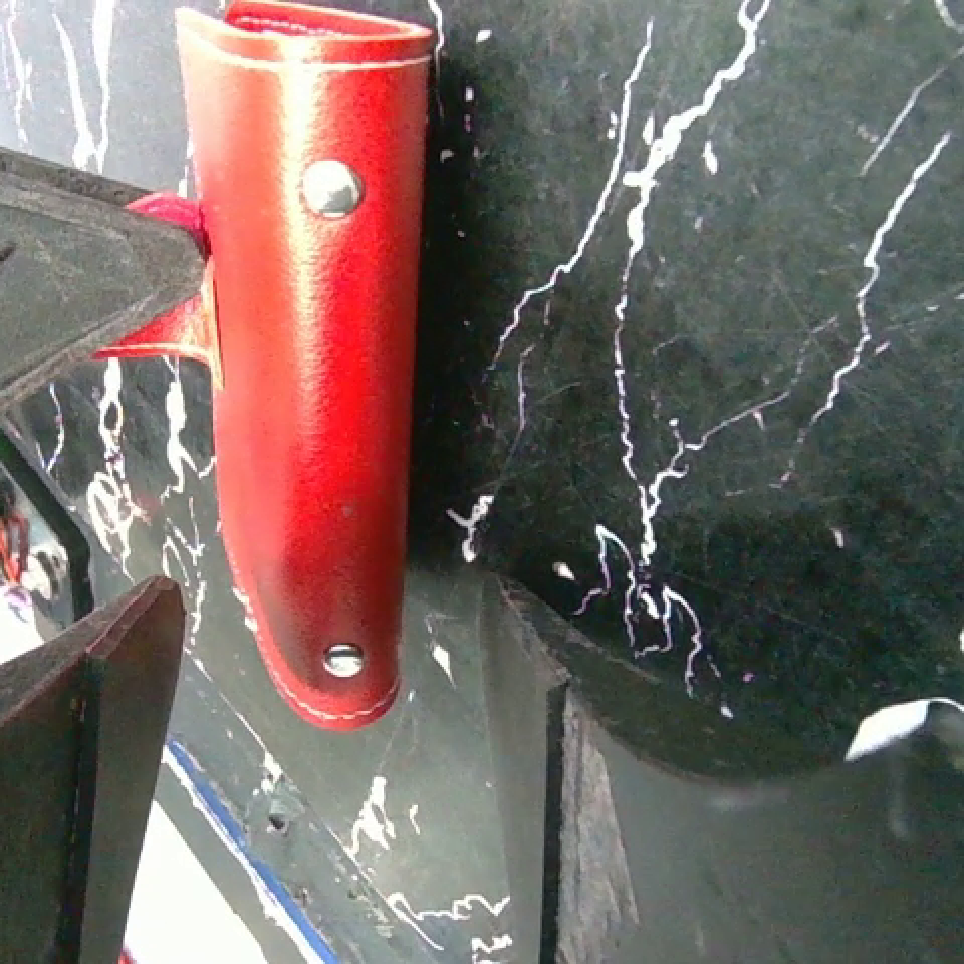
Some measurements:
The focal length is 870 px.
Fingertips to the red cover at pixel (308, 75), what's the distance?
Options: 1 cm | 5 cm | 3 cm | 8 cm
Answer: 8 cm
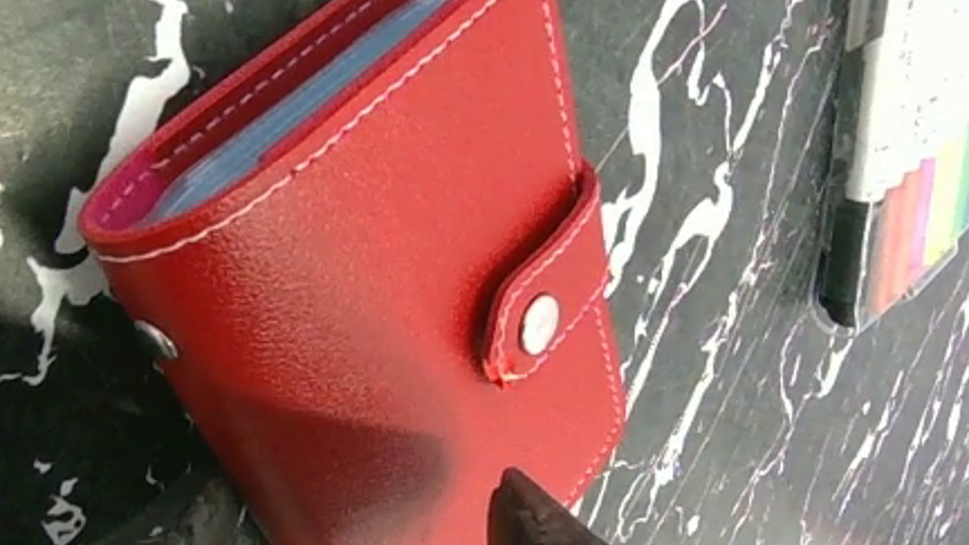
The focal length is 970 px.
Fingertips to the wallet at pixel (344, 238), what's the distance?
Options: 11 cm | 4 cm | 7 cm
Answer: 4 cm
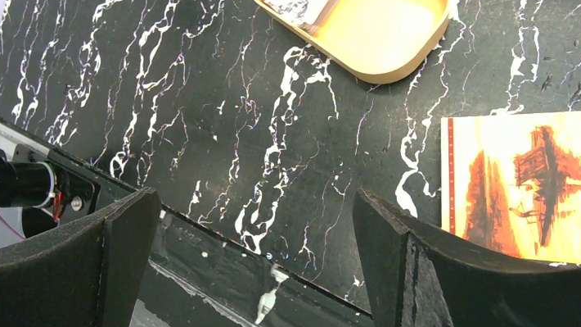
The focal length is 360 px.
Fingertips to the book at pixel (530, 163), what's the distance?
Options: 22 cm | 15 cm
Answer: 22 cm
